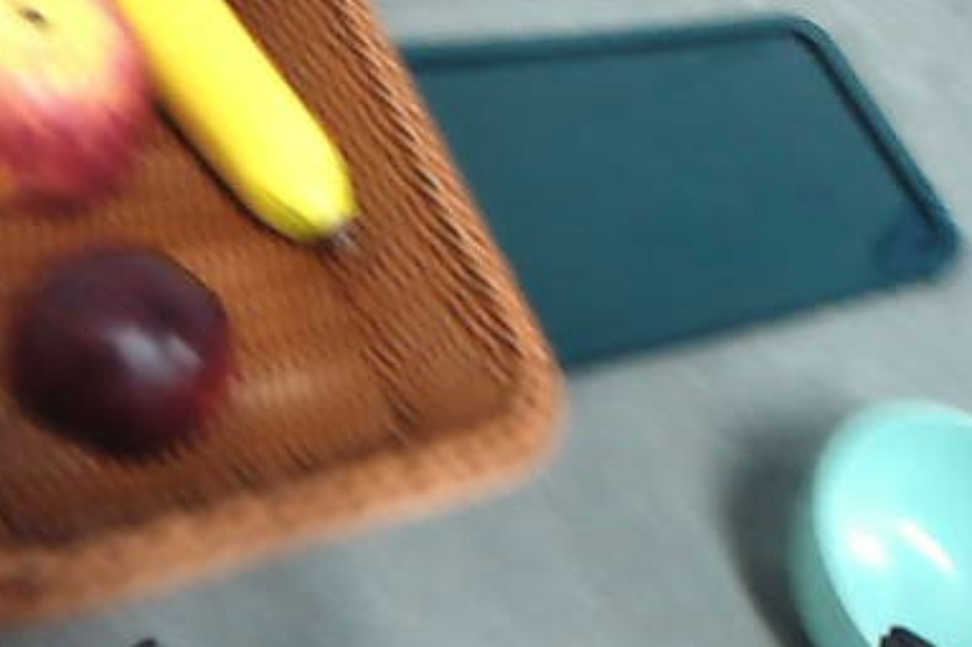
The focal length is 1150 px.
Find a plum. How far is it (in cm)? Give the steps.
Pixel: (123, 351)
Endpoints: (26, 306), (219, 396)
Apparent size = √((219 - 26)² + (396 - 306)²) = 213 px
Actual size ≈ 5.7 cm
Distance = focal length × actual size / apparent size = 1150 × 5.7 / 213 = 30.8 cm
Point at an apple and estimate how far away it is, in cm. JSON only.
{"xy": [24, 82], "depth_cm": 33.2}
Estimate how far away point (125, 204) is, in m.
0.398
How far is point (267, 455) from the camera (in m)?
0.373
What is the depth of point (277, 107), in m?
0.388
